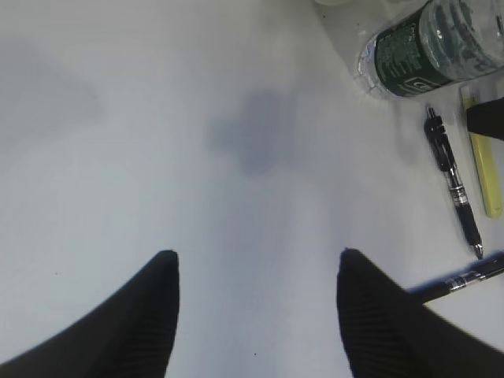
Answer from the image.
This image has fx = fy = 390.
left or right to line up w/ the bottle @ (x=449, y=42)? Answer in JSON.
=> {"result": "right"}
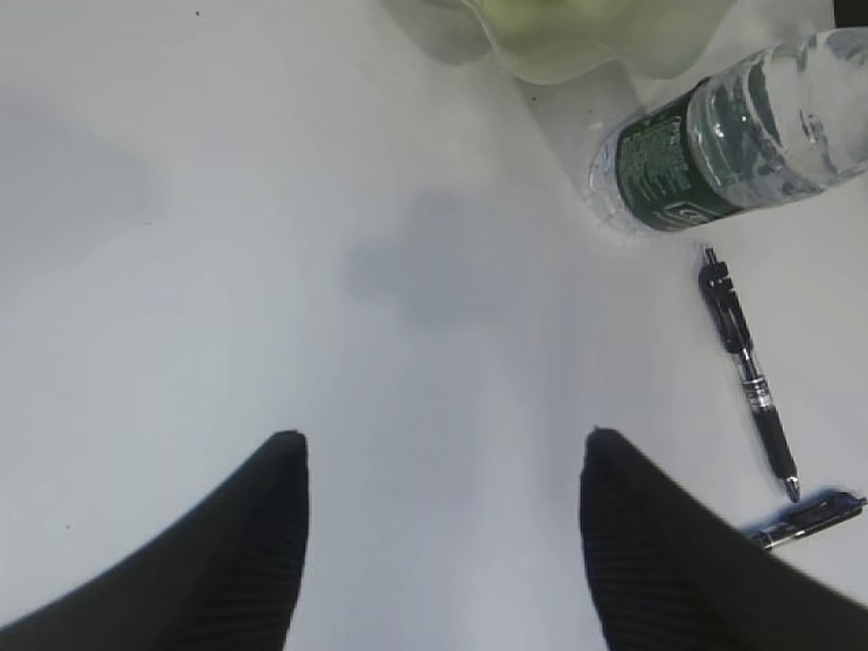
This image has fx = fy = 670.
left or right to line up w/ the pen @ (x=719, y=292)? Answer in JSON.
=> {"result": "right"}
